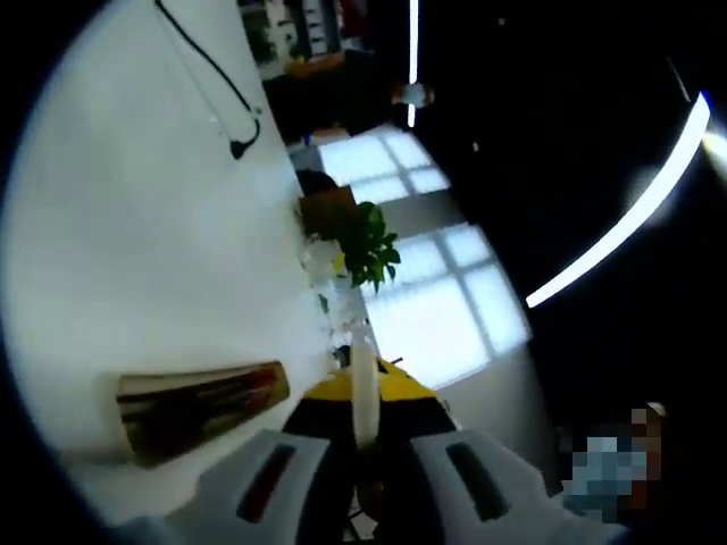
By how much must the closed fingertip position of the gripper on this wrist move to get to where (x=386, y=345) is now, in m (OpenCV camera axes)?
(0.178, 0.753, 2.320)

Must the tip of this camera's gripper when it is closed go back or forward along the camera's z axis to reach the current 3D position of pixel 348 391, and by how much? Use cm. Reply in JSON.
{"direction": "back", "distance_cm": 3.1}

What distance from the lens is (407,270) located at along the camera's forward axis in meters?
2.786

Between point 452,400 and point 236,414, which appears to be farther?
point 452,400

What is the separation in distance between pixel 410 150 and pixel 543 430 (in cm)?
469.8

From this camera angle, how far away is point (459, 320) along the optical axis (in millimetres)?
2528

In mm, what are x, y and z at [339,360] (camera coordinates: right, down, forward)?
(-111, 321, 802)

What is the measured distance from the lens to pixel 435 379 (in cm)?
227.2

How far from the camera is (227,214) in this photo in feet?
0.929

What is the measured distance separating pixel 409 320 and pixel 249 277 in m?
2.377

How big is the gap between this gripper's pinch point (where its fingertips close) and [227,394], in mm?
139

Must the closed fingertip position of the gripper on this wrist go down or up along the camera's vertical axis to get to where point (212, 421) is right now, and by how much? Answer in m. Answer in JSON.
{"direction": "down", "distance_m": 0.064}

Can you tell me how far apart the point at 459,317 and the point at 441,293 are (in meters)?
0.351

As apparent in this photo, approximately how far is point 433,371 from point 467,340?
0.528 meters

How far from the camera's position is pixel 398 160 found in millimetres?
3528

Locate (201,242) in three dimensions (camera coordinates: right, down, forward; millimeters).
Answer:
(-178, -29, 205)

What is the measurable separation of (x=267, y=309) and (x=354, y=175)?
11.195 feet

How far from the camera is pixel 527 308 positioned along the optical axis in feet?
8.343

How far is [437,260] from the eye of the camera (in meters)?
2.824

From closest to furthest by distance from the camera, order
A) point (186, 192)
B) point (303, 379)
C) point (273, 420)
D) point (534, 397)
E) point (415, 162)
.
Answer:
point (186, 192) → point (273, 420) → point (303, 379) → point (534, 397) → point (415, 162)

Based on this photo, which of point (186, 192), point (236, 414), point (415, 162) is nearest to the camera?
point (236, 414)

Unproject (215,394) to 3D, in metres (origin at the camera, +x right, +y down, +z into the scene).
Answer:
(-0.125, 0.101, 0.143)

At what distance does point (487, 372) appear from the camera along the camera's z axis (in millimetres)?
2273

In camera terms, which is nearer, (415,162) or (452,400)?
(452,400)

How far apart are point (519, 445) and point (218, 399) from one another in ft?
10.755

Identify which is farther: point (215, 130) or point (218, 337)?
point (215, 130)

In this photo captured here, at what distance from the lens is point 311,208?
3.329 ft
